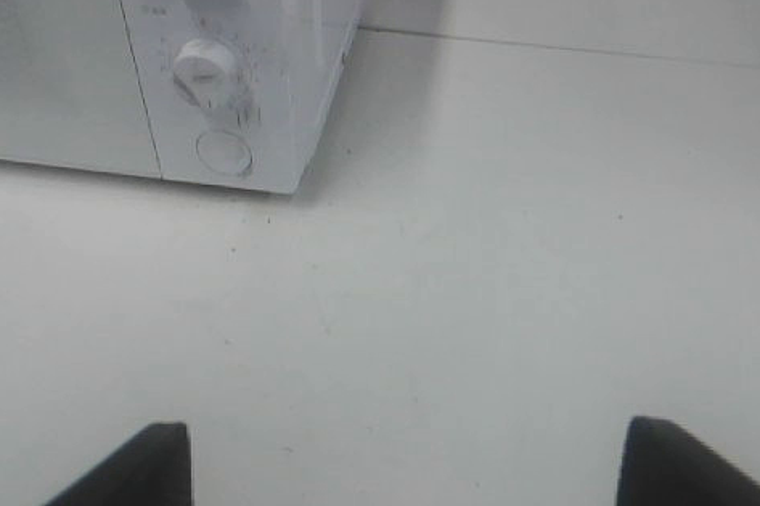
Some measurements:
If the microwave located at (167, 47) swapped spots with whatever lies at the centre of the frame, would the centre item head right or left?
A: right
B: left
B: left
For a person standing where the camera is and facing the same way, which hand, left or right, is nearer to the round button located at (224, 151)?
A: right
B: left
B: left
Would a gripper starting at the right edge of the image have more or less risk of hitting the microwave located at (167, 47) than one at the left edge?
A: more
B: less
B: less
